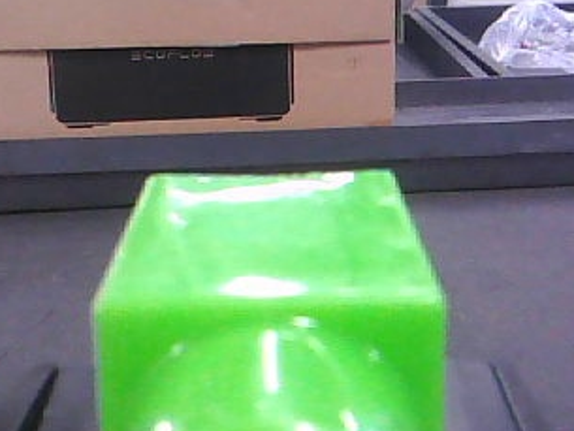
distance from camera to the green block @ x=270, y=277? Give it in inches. 3.6
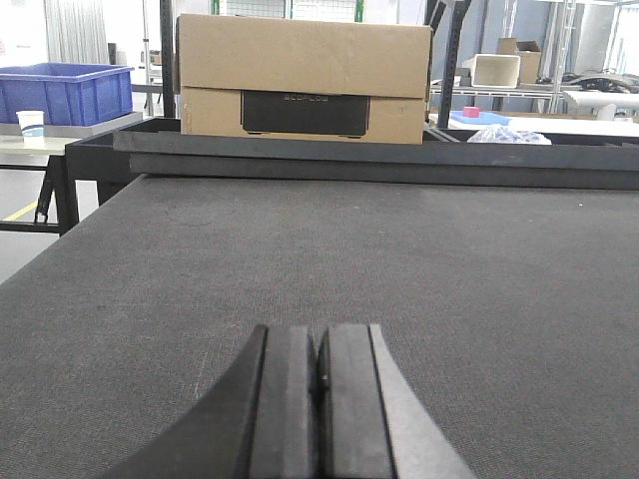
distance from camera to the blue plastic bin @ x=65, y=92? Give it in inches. 54.2
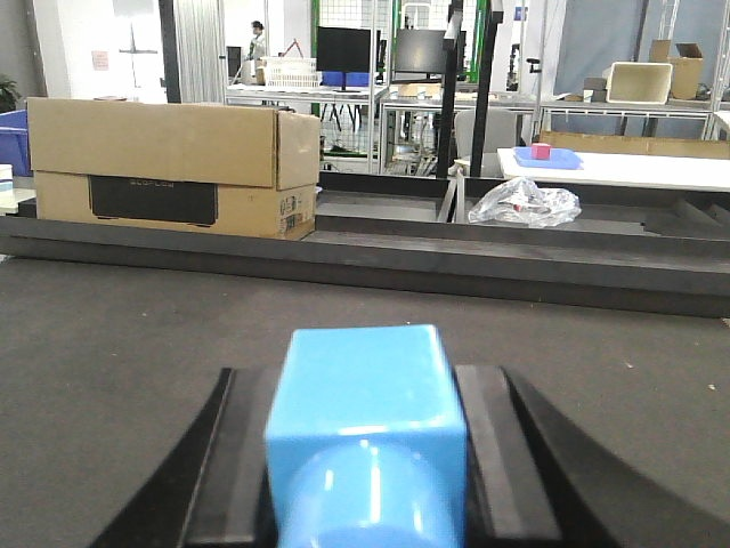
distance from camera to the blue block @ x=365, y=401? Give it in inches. 3.6
